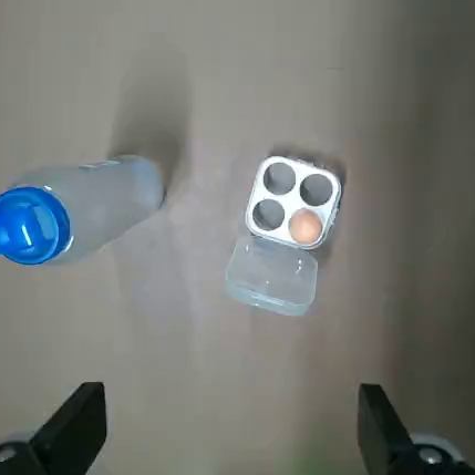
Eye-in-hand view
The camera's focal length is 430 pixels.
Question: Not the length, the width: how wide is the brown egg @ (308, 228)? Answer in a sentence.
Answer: The width across the brown egg @ (308, 228) works out to 4.0 cm.

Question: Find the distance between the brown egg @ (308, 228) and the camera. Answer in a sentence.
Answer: From the look of it, the brown egg @ (308, 228) is 51.4 cm from the camera.

